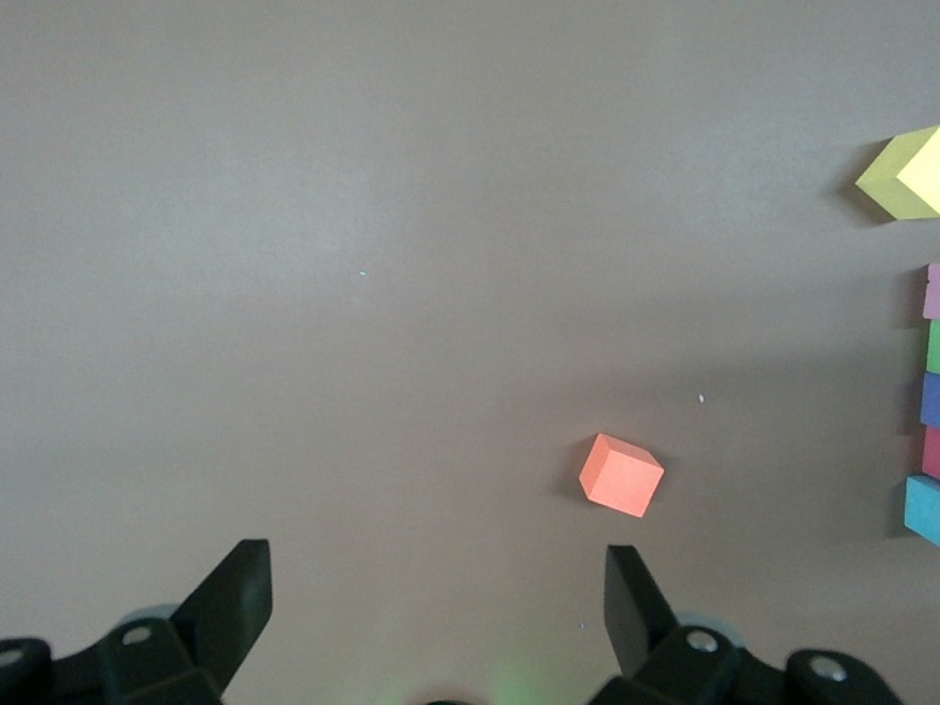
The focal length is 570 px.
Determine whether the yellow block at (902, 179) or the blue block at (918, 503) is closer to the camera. yellow block
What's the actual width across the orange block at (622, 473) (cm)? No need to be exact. 8
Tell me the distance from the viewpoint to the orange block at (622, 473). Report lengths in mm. 595
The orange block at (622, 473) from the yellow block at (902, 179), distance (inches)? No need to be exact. 16
